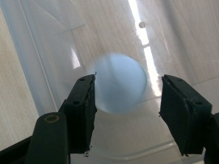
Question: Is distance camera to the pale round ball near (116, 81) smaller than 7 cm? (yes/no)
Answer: No.

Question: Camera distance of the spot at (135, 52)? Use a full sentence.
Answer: The camera is separated from the spot at (135, 52) by 17.2 cm.

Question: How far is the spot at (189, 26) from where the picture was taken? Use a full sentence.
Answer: The spot at (189, 26) has a depth from the camera of 16.8 cm.

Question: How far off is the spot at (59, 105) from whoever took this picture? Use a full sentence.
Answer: Seen from the camera, the spot at (59, 105) lies at a depth of 17.9 cm.

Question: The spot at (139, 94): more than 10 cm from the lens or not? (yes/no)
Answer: Yes.

